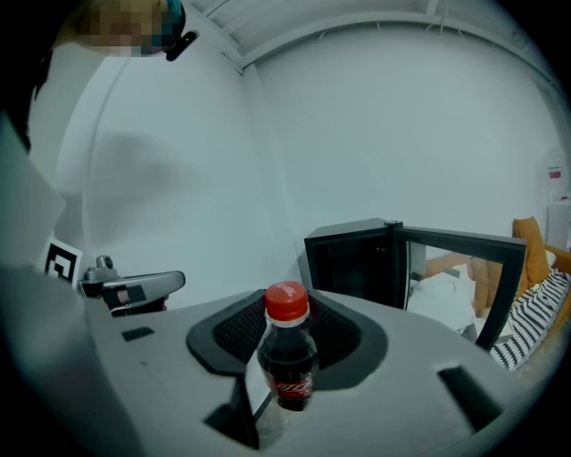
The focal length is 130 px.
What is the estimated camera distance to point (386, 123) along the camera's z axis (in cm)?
61.2

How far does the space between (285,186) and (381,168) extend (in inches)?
25.00

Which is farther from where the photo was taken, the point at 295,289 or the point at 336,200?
the point at 336,200

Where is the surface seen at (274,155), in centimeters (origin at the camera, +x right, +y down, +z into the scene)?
(-8.7, -50.3, 90.9)

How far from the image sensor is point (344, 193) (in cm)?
78.7

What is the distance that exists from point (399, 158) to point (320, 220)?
0.636 metres

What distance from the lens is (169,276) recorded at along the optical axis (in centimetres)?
13.8

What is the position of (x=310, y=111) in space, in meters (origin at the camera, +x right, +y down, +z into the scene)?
(0.168, -0.812, 0.783)

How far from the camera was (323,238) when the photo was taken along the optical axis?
1.820 feet

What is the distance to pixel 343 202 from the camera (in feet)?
2.620

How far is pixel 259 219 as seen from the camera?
850mm

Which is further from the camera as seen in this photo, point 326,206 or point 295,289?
point 326,206

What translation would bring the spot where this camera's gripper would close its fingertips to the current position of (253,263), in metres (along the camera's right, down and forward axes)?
(-0.180, 0.168, 0.640)

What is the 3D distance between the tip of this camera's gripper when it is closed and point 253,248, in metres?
0.689

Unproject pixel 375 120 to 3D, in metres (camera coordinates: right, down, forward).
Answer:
(0.565, -0.665, 0.638)

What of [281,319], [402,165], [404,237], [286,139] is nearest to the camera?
[281,319]

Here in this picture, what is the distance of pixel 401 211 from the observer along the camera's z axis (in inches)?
26.40

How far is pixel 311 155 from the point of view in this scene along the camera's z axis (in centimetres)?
82.9

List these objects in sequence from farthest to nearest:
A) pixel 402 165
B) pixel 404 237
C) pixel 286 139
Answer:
pixel 286 139
pixel 402 165
pixel 404 237

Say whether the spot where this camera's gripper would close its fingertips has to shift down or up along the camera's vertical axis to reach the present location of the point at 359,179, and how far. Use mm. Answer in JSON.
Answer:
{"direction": "up", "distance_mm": 331}

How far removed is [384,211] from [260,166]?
2.900ft

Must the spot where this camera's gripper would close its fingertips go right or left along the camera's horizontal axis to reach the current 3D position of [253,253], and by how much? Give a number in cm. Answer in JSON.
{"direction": "left", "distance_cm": 18.2}

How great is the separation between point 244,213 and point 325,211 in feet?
1.625

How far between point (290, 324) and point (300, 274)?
0.895m

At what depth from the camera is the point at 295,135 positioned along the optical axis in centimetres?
84.6

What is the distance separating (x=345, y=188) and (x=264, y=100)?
39.09 inches
